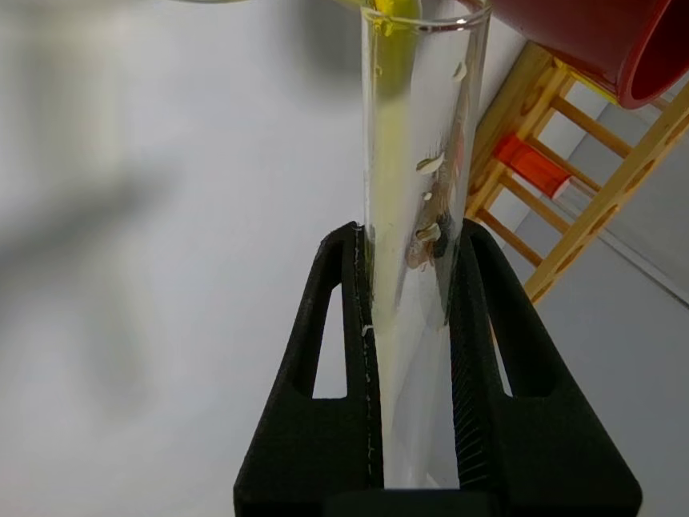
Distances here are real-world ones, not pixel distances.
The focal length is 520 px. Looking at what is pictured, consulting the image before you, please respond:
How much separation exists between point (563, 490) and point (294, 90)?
15.0 centimetres

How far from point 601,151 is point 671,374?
0.211 metres

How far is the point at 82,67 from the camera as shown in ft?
0.429

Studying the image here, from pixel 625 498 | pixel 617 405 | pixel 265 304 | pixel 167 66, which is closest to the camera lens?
pixel 625 498

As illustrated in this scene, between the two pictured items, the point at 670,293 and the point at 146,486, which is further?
the point at 670,293

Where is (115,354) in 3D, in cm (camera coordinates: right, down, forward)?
(-9.7, 4.1, 22.3)

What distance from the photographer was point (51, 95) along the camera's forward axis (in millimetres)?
130

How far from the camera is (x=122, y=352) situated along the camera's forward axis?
0.226 m

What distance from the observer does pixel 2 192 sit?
0.456 feet

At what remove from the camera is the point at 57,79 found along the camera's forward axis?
0.128 meters

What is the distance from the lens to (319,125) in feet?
0.687

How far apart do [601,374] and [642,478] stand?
0.108m

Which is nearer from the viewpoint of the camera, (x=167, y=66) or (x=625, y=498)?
(x=625, y=498)

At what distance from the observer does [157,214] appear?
183 mm

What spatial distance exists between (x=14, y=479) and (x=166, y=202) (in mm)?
155

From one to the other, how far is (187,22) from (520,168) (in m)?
0.214

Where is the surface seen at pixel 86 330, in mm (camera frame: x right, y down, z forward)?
(-97, 27, 200)

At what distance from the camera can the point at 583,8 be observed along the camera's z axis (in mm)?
122

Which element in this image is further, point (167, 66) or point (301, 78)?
point (301, 78)

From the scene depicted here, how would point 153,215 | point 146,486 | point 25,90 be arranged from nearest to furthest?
point 25,90 < point 153,215 < point 146,486

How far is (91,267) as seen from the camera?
0.179 metres

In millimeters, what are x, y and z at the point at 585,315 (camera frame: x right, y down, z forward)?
(236, 56, 501)

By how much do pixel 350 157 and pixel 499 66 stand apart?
99mm
